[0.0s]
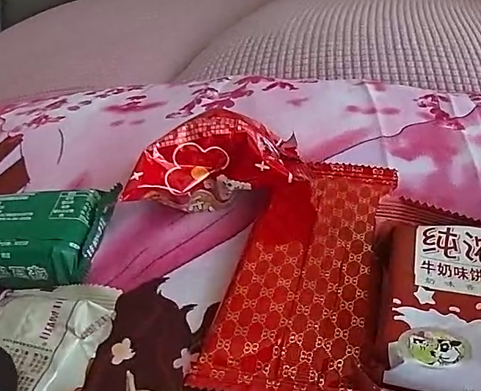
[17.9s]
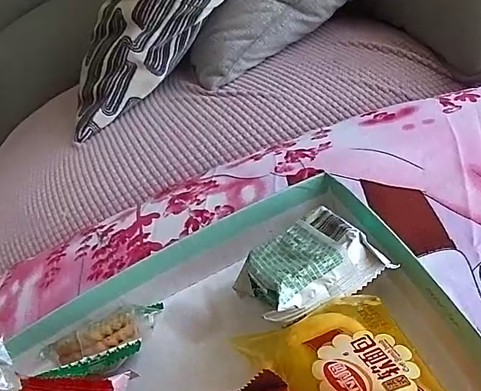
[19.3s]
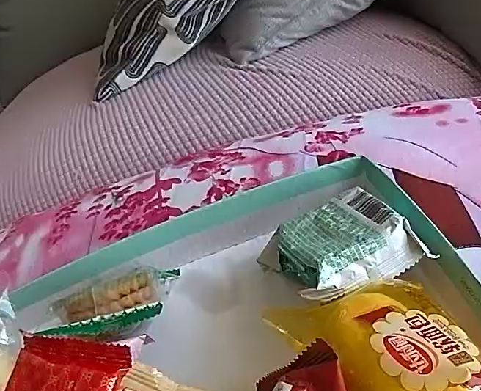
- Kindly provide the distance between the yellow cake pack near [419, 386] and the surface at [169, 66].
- 17.6 inches
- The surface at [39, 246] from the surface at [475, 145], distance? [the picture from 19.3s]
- 12.4 inches
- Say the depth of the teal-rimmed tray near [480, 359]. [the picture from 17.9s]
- 5.8 inches
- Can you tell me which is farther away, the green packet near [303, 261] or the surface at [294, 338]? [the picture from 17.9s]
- the green packet near [303, 261]
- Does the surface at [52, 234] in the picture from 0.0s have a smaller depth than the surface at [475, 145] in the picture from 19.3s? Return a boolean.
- true
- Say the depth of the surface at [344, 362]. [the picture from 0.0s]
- 5.0 inches
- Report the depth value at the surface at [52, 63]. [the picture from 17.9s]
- 32.6 inches
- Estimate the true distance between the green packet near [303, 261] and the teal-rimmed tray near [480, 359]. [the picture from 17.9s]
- 3.3 inches
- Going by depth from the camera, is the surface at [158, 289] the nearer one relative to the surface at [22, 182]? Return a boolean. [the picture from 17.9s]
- true
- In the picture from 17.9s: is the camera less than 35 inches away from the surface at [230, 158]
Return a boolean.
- true
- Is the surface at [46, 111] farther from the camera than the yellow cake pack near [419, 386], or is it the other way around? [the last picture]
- the surface at [46, 111]
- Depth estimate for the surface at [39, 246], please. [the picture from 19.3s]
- 12.4 inches
